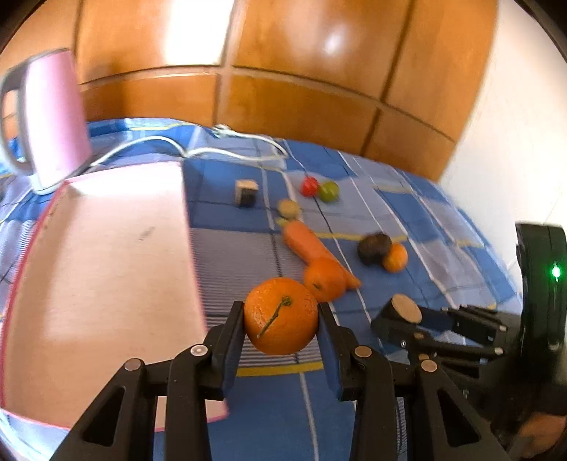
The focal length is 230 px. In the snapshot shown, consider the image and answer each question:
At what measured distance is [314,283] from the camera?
0.184m

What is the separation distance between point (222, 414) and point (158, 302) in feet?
0.348

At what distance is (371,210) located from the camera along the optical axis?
354mm

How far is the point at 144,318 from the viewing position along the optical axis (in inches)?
5.59

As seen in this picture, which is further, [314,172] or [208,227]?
[314,172]

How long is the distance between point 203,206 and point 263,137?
262 millimetres

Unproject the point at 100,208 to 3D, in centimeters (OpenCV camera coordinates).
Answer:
(-23.2, -3.4, 21.7)

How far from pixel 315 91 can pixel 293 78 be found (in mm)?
60

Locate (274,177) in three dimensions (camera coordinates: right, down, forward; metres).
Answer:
(-0.014, -0.084, 0.354)

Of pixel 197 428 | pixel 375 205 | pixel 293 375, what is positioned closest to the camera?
pixel 197 428

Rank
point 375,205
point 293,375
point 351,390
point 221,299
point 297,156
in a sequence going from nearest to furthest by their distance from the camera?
point 351,390 → point 293,375 → point 221,299 → point 375,205 → point 297,156

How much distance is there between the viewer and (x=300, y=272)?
0.223 metres

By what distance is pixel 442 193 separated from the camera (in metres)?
0.573

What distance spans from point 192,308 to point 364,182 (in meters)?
0.379

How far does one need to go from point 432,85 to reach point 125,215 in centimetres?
76.6

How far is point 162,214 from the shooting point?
9.21 inches

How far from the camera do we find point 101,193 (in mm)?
235

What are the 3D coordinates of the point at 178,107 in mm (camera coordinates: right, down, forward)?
(-228, -276, 408)

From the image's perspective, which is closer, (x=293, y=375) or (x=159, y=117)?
(x=293, y=375)

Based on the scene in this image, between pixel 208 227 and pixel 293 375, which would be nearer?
pixel 293 375

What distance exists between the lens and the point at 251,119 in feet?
1.541

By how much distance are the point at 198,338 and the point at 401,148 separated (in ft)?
2.263

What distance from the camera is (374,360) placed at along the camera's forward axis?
67 millimetres
